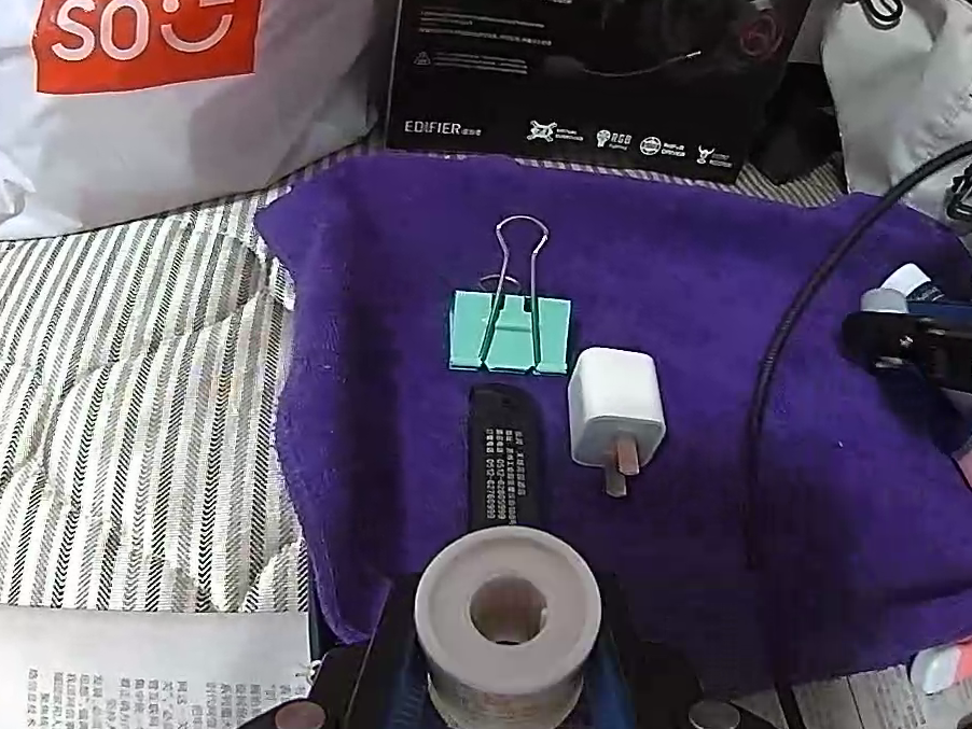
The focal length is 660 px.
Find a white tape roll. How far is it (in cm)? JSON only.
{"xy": [511, 611], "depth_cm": 10.7}
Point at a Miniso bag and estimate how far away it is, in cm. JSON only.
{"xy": [134, 18], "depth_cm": 16.8}
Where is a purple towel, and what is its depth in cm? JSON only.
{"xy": [882, 568], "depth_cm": 20.9}
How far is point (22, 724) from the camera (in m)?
0.130
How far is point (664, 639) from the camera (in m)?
0.180
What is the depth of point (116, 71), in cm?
18.3
